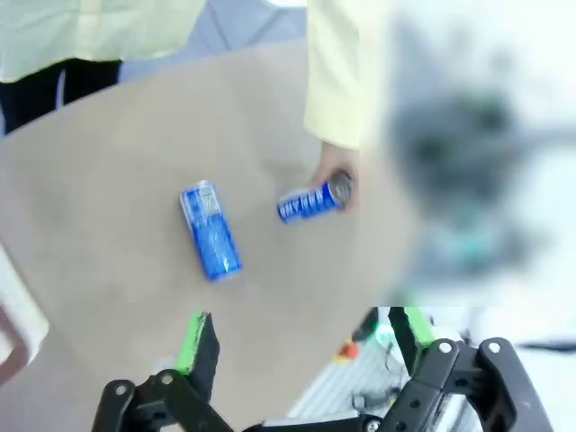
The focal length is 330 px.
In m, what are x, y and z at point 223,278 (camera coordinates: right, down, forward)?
(-0.096, 0.085, 0.475)

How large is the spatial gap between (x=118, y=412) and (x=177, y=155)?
17.14 inches

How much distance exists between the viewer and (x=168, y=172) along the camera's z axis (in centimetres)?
45.4

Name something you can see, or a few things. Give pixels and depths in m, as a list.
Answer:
- hand-held can (312, 200): 0.489 m

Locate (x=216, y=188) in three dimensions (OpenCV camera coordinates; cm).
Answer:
(-11.1, -5.0, 49.8)

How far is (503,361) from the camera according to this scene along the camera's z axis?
0.08 meters

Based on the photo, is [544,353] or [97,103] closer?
[97,103]

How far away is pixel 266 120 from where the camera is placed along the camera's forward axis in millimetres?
587

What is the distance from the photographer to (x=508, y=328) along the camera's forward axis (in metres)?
0.54

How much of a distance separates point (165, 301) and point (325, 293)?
294mm

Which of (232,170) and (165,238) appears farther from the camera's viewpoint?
(232,170)

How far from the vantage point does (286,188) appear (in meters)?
0.58

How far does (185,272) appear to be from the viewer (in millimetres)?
442

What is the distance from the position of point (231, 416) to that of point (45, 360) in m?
0.28

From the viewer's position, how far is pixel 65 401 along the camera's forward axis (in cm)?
29.7

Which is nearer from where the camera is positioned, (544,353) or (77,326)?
(77,326)

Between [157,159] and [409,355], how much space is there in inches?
17.19

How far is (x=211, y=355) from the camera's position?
0.12 meters
